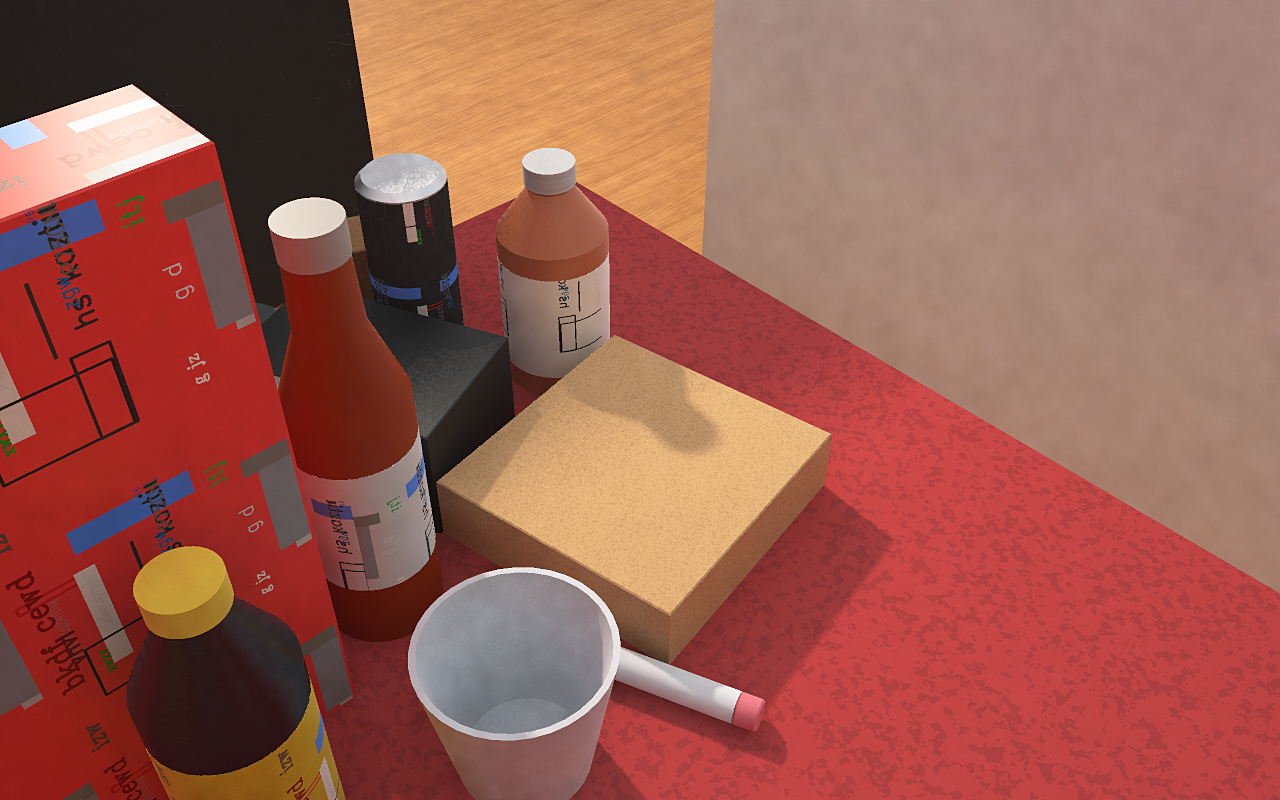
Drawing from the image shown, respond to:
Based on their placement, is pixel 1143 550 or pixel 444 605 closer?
pixel 444 605

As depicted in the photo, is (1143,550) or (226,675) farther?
(1143,550)

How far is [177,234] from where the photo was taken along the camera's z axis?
1.254 ft

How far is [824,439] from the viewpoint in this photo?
2.136 feet

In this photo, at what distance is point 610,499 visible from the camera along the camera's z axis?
2.019 feet

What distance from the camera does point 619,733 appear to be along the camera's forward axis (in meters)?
0.56

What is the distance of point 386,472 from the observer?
527 millimetres

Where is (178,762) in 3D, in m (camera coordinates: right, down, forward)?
(-0.163, 0.128, 0.419)

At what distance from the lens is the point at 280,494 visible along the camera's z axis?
471mm

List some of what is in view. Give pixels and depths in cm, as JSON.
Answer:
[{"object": "box", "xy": [638, 489], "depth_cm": 62.1}, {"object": "can", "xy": [410, 235], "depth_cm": 68.0}]

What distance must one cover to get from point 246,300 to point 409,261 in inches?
11.07

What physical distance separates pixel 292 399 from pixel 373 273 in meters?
0.22

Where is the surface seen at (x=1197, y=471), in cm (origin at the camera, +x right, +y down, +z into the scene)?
(39.5, 5.1, 83.9)

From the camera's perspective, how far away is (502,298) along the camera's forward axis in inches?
28.19

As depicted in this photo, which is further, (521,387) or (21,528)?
(521,387)

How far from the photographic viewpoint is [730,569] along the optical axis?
604 mm

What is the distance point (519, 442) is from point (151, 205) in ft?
0.99

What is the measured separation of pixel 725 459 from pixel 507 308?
0.17m
